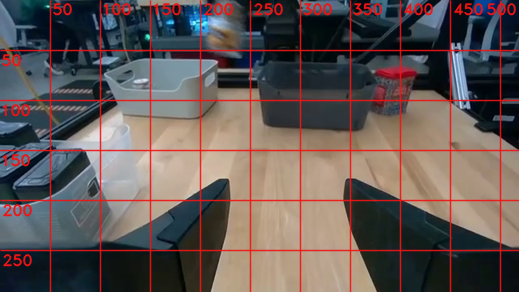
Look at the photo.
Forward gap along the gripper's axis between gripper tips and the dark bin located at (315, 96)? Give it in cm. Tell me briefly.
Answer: 32.8 centimetres from the fingertips.
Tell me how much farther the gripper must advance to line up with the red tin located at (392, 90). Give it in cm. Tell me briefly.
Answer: Roughly 38.2 centimetres.
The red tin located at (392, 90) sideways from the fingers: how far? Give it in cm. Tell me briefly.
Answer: 22.4 centimetres right.
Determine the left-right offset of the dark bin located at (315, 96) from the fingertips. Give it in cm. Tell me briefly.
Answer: Best guess: 7.5 centimetres right.
